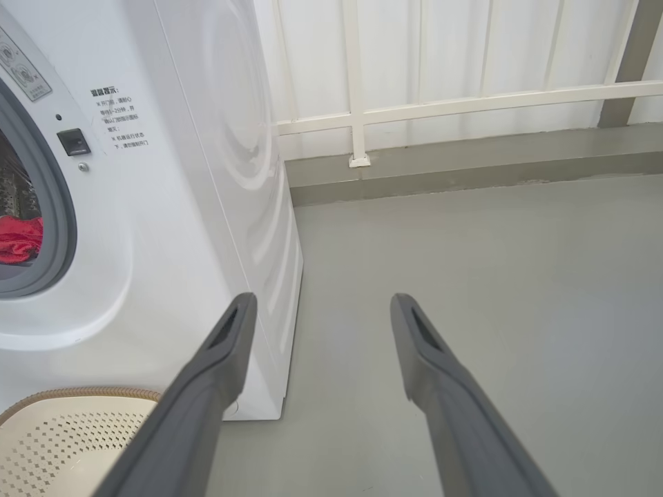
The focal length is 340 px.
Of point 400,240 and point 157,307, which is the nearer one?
point 157,307

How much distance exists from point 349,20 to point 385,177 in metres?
0.472

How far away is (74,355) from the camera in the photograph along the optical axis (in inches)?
17.10

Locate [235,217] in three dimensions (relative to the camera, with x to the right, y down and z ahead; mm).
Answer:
(-118, -37, 414)

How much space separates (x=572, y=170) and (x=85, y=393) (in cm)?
140.2

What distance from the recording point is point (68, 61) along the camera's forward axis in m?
0.246

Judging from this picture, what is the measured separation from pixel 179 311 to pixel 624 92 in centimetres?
148.3

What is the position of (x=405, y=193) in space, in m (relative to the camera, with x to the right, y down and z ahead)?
(0.254, -0.185, 1.199)

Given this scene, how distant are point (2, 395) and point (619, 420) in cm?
98.8

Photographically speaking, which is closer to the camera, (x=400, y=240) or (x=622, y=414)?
(x=622, y=414)

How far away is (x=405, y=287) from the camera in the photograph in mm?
806

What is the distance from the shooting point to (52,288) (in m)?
0.397

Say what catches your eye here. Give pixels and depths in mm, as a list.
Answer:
- white railing (492,101): 1200 mm

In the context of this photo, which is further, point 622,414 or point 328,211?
point 328,211

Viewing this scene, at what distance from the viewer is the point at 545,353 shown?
23.86 inches

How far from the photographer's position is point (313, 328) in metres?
0.727

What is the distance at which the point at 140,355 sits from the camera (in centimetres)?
43.2

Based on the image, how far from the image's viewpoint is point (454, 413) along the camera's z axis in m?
0.069
